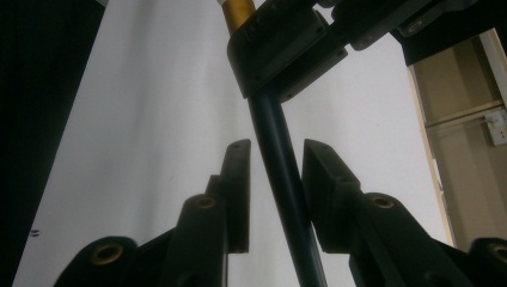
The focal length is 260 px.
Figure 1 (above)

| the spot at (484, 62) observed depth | 146 centimetres |
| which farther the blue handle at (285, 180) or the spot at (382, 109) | the spot at (382, 109) |
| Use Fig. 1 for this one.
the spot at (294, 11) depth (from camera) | 8 centimetres |
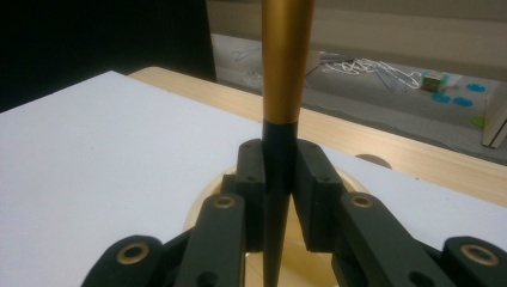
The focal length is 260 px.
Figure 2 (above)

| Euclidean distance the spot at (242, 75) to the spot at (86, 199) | 198 centimetres |
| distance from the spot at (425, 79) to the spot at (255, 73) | 125 centimetres |
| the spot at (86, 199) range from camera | 27 centimetres |
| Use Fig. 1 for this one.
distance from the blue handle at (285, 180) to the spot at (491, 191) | 172 centimetres |
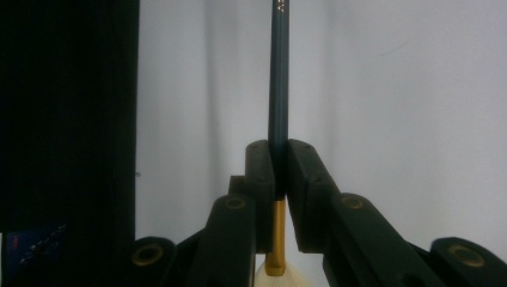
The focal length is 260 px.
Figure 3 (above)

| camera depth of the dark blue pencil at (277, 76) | 9 centimetres |
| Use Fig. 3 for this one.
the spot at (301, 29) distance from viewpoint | 20 centimetres |
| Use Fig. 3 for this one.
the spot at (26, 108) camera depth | 18 centimetres |
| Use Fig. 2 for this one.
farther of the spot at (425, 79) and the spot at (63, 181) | the spot at (425, 79) |
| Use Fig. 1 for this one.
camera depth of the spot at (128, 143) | 14 centimetres |
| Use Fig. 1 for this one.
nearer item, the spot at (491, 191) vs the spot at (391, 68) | the spot at (391, 68) |
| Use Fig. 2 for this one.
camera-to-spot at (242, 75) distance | 215 centimetres |
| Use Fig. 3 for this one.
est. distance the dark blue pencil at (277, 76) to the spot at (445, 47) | 19 centimetres |
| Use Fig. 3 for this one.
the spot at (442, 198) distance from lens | 20 centimetres |
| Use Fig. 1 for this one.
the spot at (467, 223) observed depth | 137 centimetres |
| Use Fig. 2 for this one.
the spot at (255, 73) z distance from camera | 214 centimetres |
